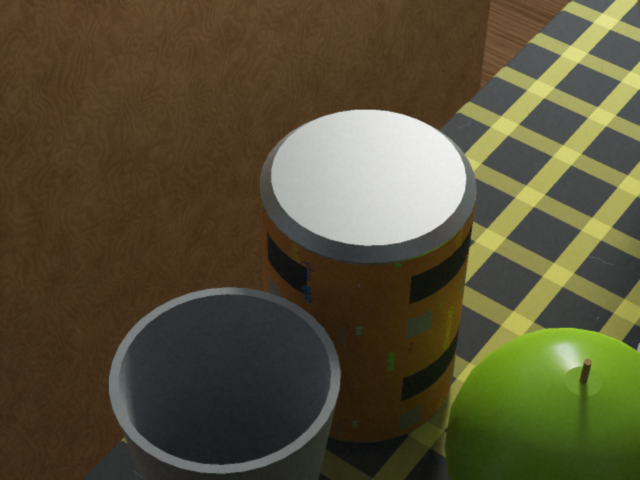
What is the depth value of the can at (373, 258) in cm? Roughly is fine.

around 41 cm

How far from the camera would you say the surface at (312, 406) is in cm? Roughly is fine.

around 43 cm

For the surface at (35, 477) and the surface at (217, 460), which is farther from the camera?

the surface at (35, 477)

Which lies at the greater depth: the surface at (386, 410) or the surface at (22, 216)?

the surface at (22, 216)

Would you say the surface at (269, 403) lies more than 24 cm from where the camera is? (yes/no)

yes

